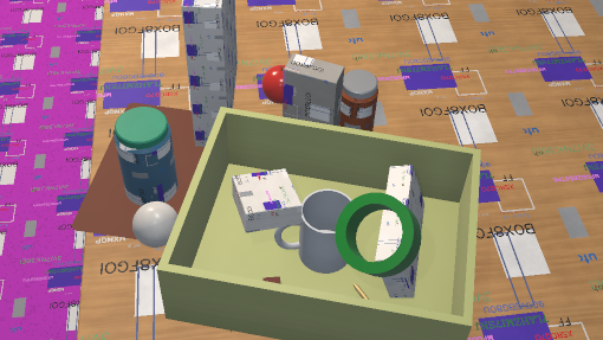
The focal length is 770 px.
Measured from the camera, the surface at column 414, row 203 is 114 cm away.
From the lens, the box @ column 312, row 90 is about 119 cm away.
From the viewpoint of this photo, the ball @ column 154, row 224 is 111 cm away.
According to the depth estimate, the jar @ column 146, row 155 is 112 cm from the camera.
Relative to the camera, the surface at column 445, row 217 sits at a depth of 121 cm.
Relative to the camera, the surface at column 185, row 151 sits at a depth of 129 cm.
